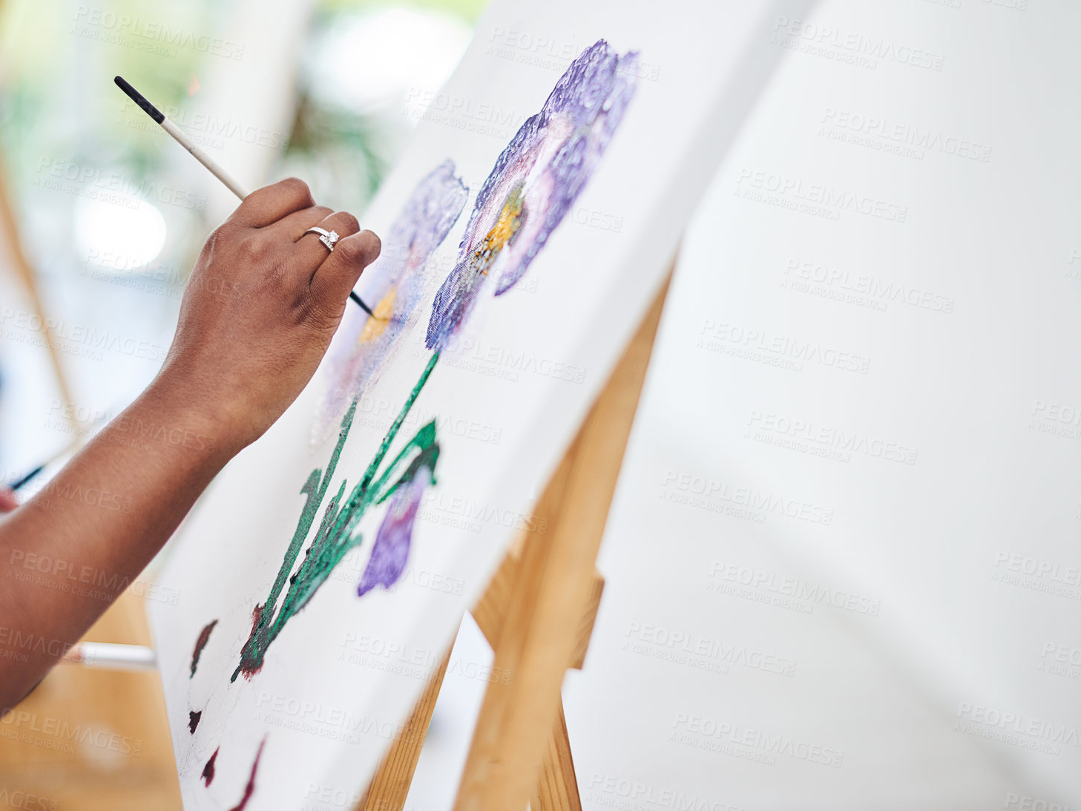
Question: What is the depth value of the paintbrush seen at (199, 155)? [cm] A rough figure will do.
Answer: 47

